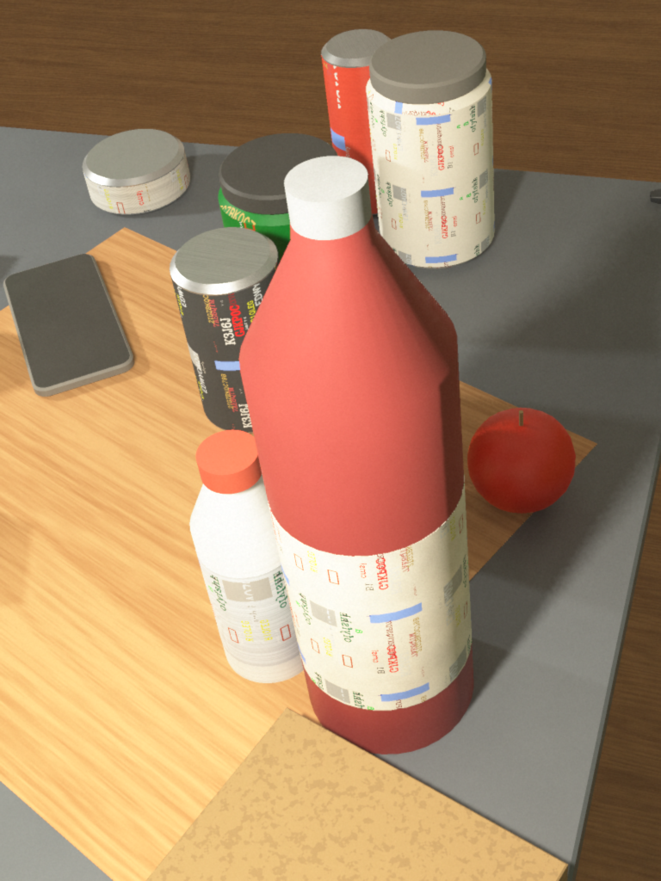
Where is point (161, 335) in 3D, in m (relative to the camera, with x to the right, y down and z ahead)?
(-0.122, -0.076, 0.888)

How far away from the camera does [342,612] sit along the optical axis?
0.544 metres

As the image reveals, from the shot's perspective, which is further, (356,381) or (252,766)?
(252,766)

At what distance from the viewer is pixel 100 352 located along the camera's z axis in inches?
34.18

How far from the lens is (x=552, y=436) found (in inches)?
27.41

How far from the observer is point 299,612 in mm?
571

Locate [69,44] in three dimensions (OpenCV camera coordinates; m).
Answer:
(-0.621, -0.943, 2.922)

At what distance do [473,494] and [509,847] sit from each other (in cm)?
24.3

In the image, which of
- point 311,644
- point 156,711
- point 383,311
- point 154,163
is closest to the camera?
point 383,311

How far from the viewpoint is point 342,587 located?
532 millimetres

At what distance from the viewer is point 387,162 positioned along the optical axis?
856 millimetres

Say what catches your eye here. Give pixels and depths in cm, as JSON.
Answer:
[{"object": "phone", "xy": [67, 325], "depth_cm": 89.5}]

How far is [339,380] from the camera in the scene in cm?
45.7

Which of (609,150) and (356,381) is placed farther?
(609,150)

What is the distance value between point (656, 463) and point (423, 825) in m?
0.290

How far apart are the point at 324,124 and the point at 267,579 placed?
2.053 meters

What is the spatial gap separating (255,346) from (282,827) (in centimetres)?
23.7

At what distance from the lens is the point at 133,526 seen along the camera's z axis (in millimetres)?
755
